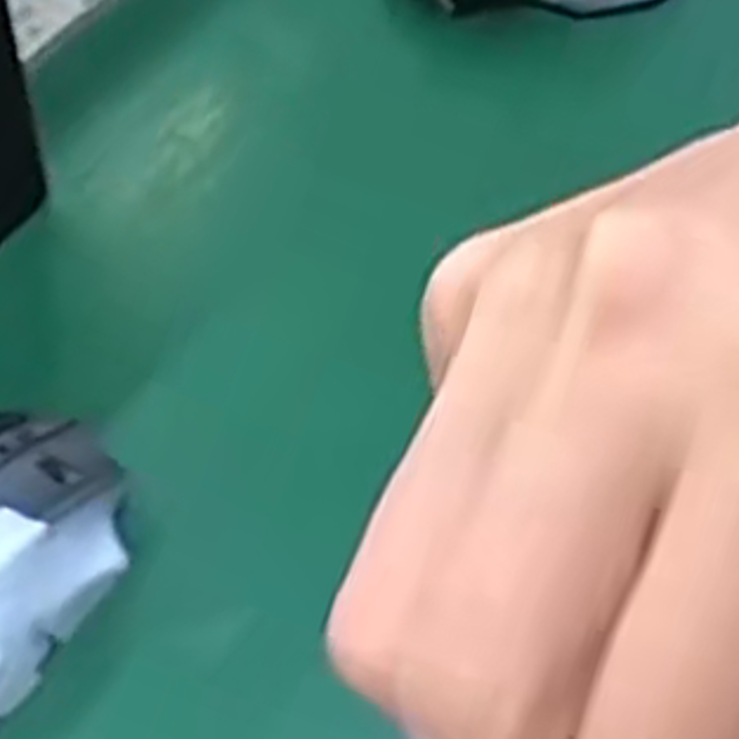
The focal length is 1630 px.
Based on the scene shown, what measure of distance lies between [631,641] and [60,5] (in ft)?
1.591

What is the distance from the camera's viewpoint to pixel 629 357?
0.536 feet

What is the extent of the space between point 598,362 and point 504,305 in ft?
0.062

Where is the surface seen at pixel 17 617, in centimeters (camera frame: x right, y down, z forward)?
(-8.7, 6.1, 40.0)

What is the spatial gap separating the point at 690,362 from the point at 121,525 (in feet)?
1.014

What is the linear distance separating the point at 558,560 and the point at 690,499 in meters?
0.015

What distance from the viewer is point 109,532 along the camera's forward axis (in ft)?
1.405

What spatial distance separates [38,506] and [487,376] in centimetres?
25.4

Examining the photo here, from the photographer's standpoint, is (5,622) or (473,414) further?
(5,622)

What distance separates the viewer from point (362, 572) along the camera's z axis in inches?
7.28

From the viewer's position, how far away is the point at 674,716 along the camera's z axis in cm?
15.7

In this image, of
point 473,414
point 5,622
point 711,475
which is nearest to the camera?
point 711,475

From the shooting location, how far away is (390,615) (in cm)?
17.8

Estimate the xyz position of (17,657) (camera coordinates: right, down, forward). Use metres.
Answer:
(-0.087, 0.071, 0.400)

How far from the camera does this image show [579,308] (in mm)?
168

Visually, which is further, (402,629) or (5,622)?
(5,622)

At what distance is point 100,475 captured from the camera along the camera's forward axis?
43.9 centimetres

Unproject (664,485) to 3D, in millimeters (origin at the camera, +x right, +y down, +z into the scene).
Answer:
(29, 11, 160)

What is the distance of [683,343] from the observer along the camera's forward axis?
0.529 ft

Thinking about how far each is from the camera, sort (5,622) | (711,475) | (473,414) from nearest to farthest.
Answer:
(711,475) → (473,414) → (5,622)

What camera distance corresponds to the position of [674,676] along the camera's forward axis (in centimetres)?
15.7

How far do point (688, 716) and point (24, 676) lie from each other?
277 mm
